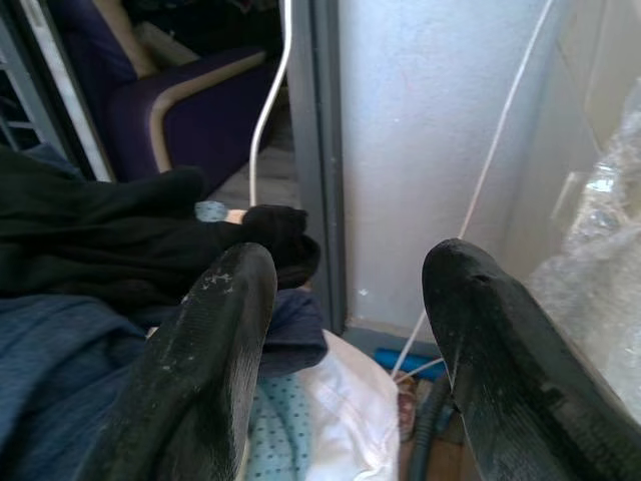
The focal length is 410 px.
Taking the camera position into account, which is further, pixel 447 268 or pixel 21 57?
pixel 21 57

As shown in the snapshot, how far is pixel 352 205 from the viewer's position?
842 mm

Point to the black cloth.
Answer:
[110, 235]

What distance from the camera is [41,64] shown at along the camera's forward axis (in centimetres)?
95.7

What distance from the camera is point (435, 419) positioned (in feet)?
2.78

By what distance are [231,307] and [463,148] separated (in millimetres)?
712

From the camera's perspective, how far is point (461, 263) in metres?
0.08

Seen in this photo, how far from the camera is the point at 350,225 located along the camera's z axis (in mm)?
872

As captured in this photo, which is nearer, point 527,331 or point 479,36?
point 527,331

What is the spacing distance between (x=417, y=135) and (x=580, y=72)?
0.987 feet

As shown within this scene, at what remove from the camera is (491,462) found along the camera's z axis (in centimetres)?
7.0

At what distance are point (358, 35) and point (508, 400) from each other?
68.7 centimetres

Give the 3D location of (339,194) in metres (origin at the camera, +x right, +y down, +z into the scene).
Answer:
(0.026, -0.089, 0.816)

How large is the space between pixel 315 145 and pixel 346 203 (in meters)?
0.15

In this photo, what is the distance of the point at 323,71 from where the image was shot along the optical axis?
66.2cm

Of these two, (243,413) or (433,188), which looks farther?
(433,188)

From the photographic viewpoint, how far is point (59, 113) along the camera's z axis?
1016 mm

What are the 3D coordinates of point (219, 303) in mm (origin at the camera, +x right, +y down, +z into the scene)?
(-18, 11, 68)

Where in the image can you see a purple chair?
(191, 96)
